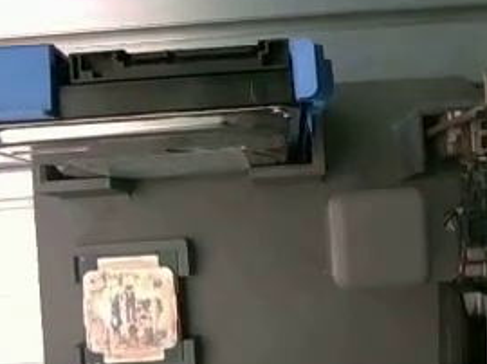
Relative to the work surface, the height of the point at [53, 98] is 0.16 meters.
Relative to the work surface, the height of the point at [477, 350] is 0.08 meters.
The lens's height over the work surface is 0.35 meters.
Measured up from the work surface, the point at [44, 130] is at 0.15 meters.
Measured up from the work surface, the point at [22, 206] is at 0.00 meters.
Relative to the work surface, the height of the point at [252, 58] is 0.15 meters.
